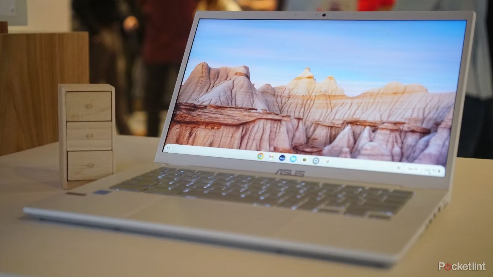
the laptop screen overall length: 11.4 in
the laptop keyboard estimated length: 10.6 in
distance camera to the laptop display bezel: 30.8 in
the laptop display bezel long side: 11.9 in
